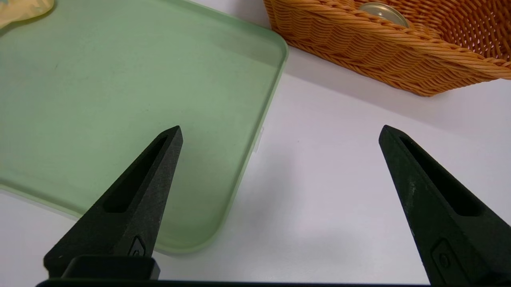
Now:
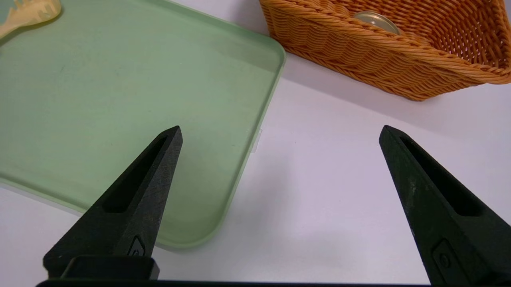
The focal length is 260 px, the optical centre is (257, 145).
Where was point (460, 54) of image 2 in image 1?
[471, 47]
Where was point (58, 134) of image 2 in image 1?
[53, 134]
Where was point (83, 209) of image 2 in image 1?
[79, 213]
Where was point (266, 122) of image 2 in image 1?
[268, 120]
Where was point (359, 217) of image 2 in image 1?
[364, 219]
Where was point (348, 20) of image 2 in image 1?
[354, 13]
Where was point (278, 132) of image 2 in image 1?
[280, 131]
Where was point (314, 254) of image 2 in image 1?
[318, 258]
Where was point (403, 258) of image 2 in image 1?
[409, 261]
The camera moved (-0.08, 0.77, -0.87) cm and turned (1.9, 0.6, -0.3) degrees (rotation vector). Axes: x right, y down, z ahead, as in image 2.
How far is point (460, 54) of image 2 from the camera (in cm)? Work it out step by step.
Match in image 1: (471, 47)
Lens distortion: small
Corrected for the turn = (471, 47) rotated by (-1.9, -0.6, 0.3) degrees = (464, 59)
Disparity in y = 59 − 54 = 5 px, too small to triangulate
Estimated depth ≈ 32.7 cm
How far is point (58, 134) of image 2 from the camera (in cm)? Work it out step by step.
Match in image 1: (53, 134)
Lens distortion: small
Corrected for the turn = (53, 134) rotated by (-1.9, -0.6, 0.3) degrees = (49, 141)
Disparity in x = 49 − 58 = -9 px, too small to triangulate
Estimated depth ≈ 24.2 cm
